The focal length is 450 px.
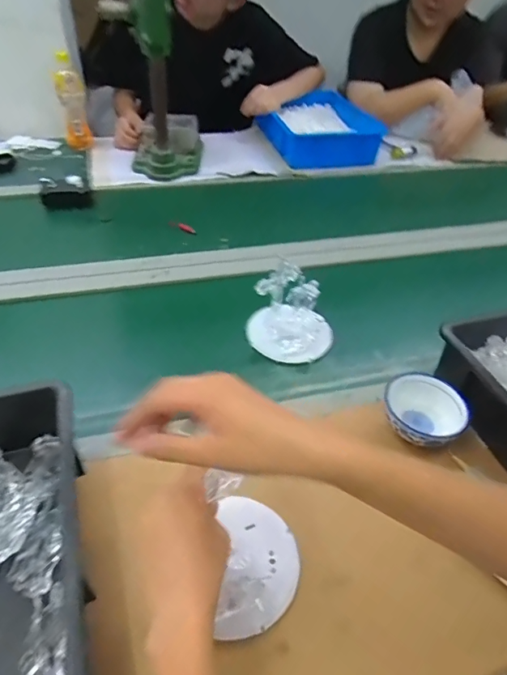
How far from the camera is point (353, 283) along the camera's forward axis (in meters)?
1.004

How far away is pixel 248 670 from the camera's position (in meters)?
0.379

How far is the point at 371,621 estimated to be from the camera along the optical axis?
420 mm

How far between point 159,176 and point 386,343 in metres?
0.700

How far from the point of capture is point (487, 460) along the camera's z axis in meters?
0.554

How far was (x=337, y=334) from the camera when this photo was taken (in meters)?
1.100

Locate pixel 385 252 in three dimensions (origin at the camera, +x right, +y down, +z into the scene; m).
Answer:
(0.281, -0.183, 0.967)

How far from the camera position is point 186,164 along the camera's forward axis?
1.180 m

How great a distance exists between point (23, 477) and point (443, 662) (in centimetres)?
43.8

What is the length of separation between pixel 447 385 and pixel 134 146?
41.27 inches

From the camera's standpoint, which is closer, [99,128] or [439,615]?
[439,615]

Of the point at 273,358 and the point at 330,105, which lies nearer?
the point at 273,358

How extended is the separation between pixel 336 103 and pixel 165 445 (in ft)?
4.969

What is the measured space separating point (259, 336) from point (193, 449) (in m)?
0.409

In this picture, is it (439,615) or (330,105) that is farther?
(330,105)

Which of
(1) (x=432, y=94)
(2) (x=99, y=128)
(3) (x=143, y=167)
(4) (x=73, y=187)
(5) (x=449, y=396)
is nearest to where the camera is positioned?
(5) (x=449, y=396)

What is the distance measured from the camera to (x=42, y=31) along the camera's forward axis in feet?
3.803

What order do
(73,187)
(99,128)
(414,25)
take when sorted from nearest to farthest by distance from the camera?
(73,187) < (414,25) < (99,128)

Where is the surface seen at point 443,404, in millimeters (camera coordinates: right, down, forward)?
(241, 85, 574)

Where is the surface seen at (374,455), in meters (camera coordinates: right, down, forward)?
(0.078, 0.076, 0.291)

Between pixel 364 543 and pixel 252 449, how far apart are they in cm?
23.8

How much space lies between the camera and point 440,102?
1476 mm

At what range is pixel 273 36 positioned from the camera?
145.4cm
